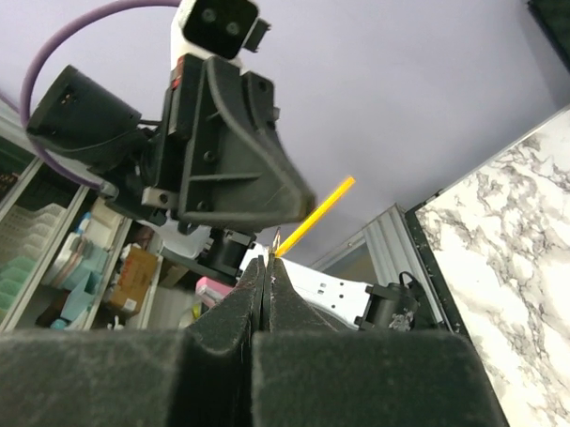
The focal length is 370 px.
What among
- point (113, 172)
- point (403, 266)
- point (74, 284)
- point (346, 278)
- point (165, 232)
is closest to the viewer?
point (113, 172)

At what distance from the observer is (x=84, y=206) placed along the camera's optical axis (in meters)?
2.48

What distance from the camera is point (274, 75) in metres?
0.59

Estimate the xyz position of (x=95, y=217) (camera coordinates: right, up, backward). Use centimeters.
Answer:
(-124.4, -2.5, -239.8)

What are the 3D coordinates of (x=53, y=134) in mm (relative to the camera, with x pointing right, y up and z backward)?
(-160, 54, -252)

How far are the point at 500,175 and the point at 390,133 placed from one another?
203 millimetres

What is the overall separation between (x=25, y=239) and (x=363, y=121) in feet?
7.27

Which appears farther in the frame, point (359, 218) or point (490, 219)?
point (359, 218)

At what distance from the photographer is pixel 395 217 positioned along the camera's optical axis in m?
0.78

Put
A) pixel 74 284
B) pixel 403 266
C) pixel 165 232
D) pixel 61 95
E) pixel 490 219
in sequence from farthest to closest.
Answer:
pixel 74 284
pixel 403 266
pixel 490 219
pixel 165 232
pixel 61 95

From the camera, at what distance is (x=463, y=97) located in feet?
2.06

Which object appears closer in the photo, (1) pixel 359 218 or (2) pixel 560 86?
(2) pixel 560 86

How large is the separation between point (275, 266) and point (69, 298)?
2.31m

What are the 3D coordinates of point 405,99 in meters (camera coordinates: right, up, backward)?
(0.204, 0.194, -0.625)

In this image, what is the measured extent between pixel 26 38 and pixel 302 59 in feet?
1.33

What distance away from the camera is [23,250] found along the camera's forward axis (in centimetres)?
205.6

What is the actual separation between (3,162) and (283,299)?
272.3cm

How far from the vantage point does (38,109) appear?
0.24 metres

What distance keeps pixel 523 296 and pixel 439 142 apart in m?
0.31

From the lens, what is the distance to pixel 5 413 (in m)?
0.03

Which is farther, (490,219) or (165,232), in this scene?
(490,219)

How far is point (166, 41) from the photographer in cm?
54.0

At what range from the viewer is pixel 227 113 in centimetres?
20.4
